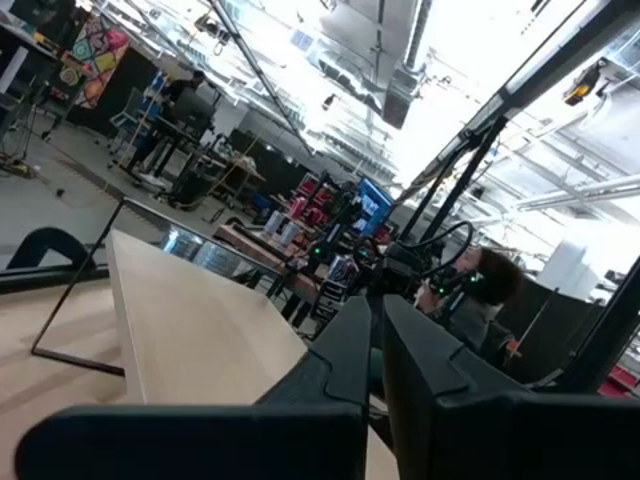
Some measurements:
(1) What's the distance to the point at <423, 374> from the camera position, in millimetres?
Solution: 66 millimetres
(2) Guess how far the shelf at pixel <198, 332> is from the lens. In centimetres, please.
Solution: 32.6 centimetres
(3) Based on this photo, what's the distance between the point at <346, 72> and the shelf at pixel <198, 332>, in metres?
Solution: 5.182 metres
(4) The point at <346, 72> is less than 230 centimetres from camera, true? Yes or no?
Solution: no
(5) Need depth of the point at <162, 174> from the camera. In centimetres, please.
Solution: 549.7 centimetres
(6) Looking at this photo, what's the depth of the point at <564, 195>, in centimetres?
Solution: 444.6 centimetres
